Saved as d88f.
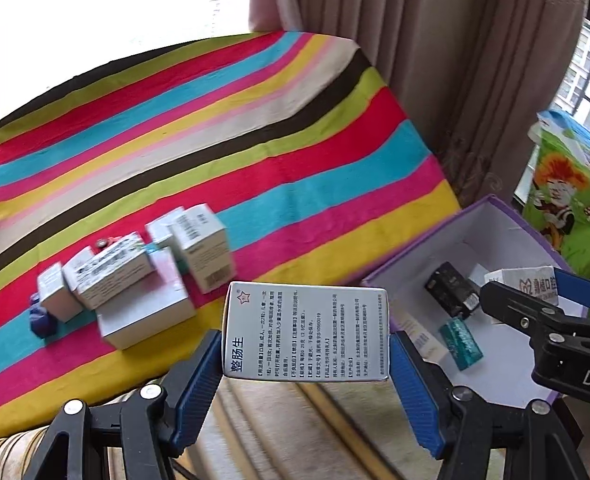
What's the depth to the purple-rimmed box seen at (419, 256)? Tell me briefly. Depth: 0.342 m.
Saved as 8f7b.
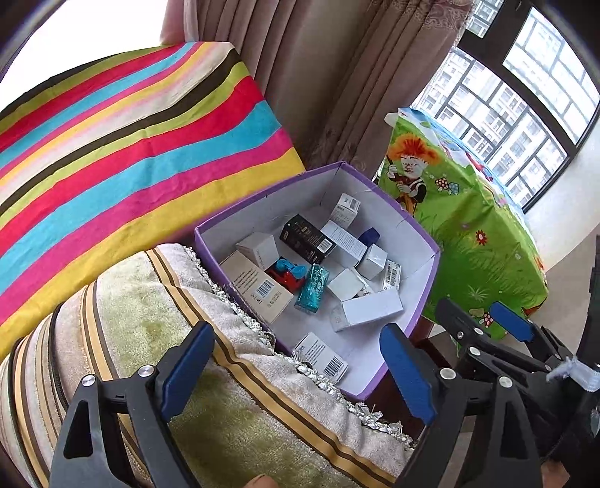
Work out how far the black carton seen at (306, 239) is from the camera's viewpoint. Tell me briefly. Looks like 0.356 m.
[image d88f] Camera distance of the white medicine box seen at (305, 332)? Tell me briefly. About 0.106 m from the camera.
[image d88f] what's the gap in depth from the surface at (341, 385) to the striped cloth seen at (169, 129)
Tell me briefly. Around 0.323 m deeper.
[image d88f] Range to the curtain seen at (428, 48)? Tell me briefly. Depth: 0.622 m.
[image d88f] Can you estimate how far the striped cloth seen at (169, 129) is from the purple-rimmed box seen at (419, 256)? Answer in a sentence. I get 0.468 m.
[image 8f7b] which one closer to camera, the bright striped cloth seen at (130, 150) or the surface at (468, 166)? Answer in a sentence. The bright striped cloth seen at (130, 150) is closer.
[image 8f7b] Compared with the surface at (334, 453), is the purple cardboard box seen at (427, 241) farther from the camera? yes
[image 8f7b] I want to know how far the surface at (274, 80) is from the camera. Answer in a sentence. The camera is 0.556 m from the surface at (274, 80).
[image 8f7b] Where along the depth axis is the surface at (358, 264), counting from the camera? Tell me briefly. Looks like 0.392 m.
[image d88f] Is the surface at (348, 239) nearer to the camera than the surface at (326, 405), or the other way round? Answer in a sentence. The nearer one is the surface at (326, 405).
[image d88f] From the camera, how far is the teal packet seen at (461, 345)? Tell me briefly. Somewhere near 0.309 m.
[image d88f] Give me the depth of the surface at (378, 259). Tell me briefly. Roughly 0.301 m from the viewpoint.
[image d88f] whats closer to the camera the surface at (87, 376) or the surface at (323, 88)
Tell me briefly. Going with the surface at (87, 376).
